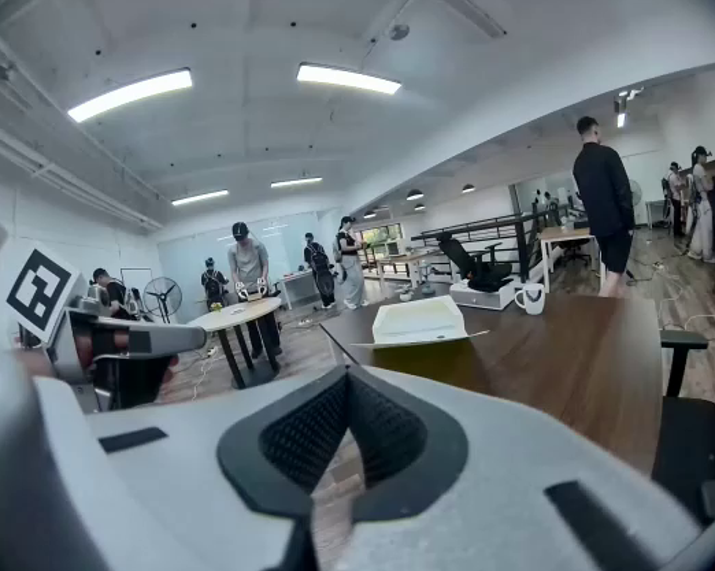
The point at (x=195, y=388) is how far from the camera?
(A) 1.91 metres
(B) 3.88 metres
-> (A)
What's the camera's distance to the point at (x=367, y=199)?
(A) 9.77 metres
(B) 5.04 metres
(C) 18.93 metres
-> (B)
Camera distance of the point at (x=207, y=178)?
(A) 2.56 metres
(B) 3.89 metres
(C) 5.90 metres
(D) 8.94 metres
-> (B)
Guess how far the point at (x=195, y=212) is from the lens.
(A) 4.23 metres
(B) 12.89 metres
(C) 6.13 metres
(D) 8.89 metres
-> (A)
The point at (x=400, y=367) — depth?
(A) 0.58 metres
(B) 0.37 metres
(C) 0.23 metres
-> (A)
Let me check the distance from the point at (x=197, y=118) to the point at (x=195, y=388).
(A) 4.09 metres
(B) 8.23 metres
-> (A)
